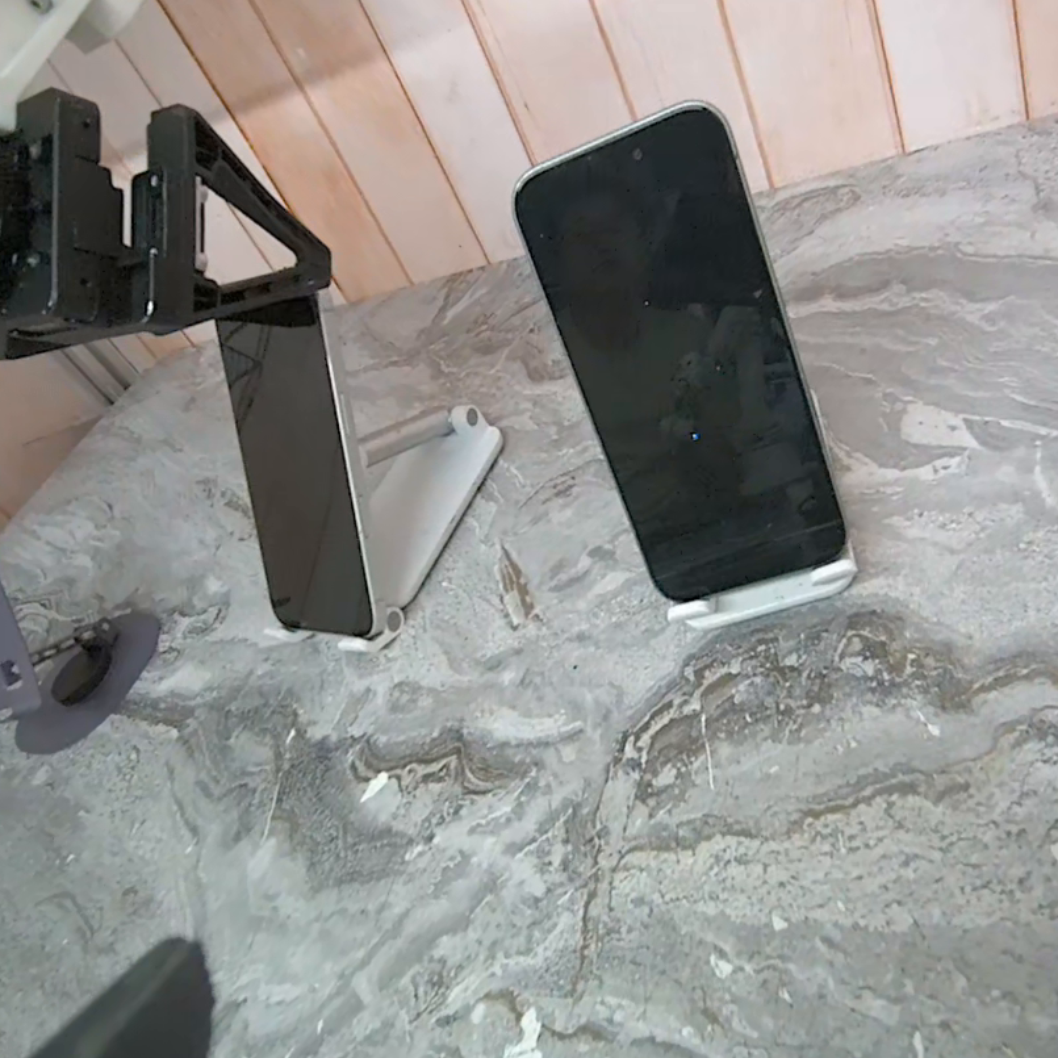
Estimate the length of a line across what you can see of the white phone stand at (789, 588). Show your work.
Real span ≈ 6.4 cm
Endpoints: (678, 622), (856, 568)
Span in pixels = sqrt((856 - 678)^2 + (622 - 568)^2) = 186 px
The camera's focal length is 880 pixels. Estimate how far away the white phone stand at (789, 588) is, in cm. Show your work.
Distance from the camera = focal length * real span / span in pixels = 880 * 6.4 / 186 = 30.3 cm
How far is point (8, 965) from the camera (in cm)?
35.7
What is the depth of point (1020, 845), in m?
0.234
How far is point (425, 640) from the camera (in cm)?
38.7
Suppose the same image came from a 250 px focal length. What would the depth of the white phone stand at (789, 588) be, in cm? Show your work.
Distance from the camera = focal length * real span / span in pixels = 250 * 6.4 / 186 = 8.6 cm
